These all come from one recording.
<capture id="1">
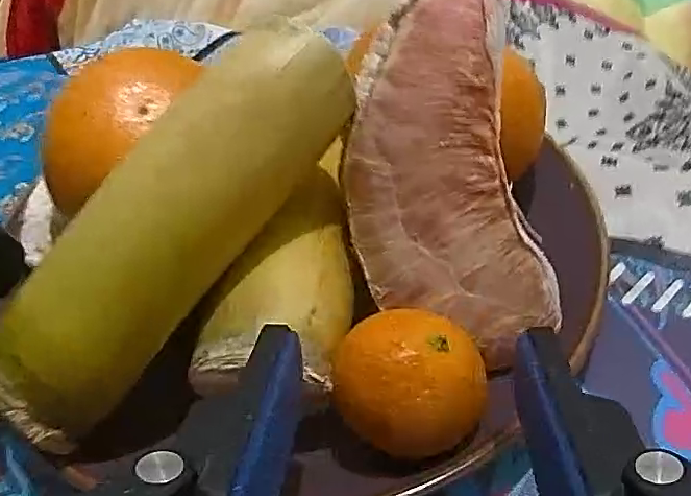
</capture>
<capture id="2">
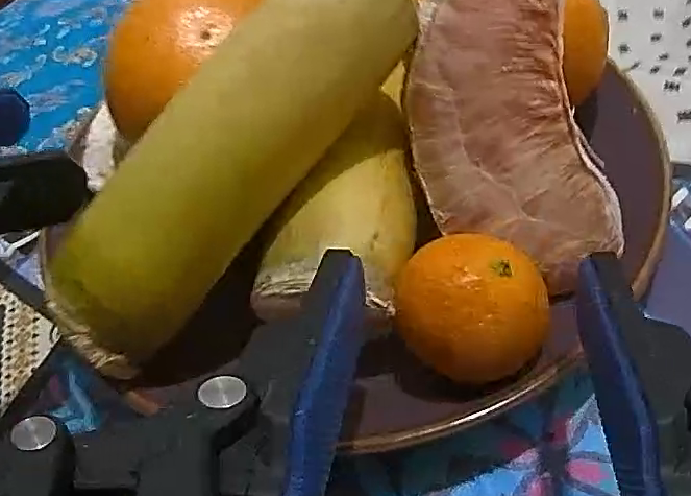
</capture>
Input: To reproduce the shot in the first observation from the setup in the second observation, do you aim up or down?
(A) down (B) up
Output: (B)
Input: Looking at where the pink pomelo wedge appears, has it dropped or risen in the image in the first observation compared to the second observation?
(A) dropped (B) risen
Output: (A)
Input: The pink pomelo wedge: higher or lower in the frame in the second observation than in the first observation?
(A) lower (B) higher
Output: (B)
